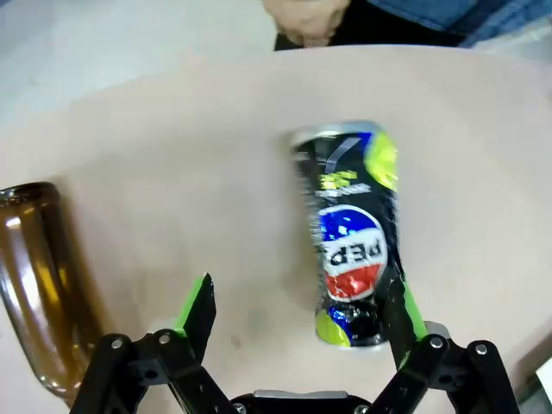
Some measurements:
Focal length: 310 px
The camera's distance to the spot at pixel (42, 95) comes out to 0.896 metres.
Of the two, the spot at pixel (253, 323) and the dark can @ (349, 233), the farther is the spot at pixel (253, 323).
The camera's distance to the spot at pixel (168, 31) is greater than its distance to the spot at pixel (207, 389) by 0.876 metres.
